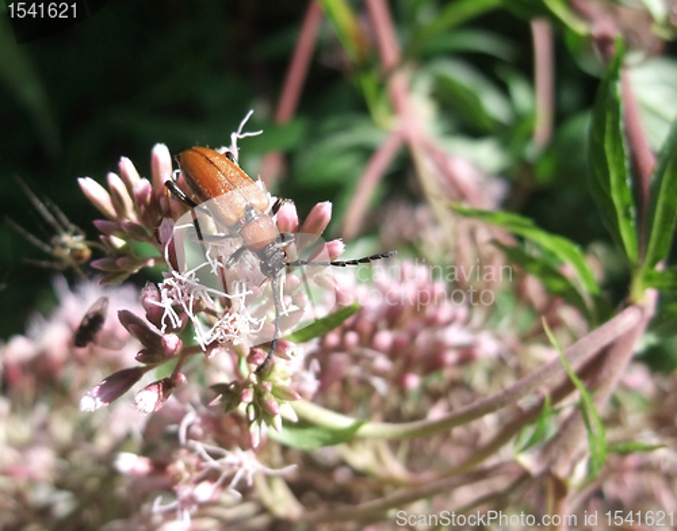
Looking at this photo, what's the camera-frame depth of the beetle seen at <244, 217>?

Maybe 0.110 m.

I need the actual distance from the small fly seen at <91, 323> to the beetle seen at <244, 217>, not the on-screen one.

Around 0.024 m.

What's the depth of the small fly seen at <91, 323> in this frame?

It's about 0.118 m away.

